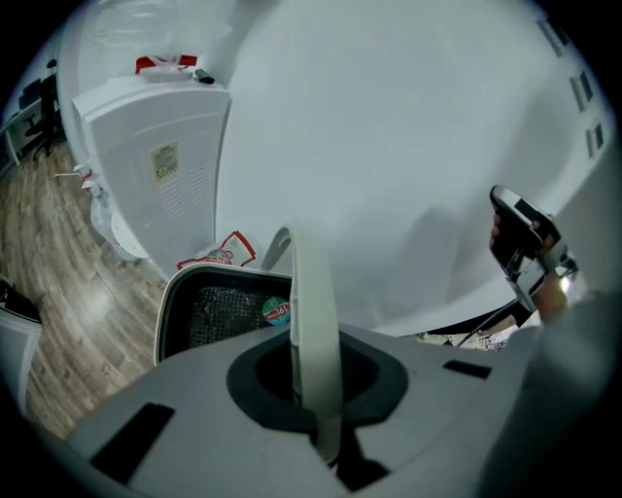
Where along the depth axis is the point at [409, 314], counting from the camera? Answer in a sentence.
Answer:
Looking through the camera, the point at [409, 314] is about 58cm away.
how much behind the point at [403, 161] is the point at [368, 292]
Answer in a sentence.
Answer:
How much farther the point at [368, 292] is than the point at [403, 161] from the camera: 32cm.
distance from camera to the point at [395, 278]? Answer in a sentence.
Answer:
Measured from the camera, the point at [395, 278] is 46cm away.
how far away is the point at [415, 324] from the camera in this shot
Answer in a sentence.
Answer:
From the lens, the point at [415, 324] is about 61cm away.
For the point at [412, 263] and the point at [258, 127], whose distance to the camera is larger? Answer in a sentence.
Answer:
Seen from the camera, of the point at [412, 263] and the point at [258, 127] the further one is the point at [412, 263].
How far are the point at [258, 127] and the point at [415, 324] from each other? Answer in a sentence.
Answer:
The vector from the point at [258, 127] to the point at [415, 324] has a length of 99cm.
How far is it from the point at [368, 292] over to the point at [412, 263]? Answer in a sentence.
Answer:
Between the point at [368, 292] and the point at [412, 263], the distance is 22cm.
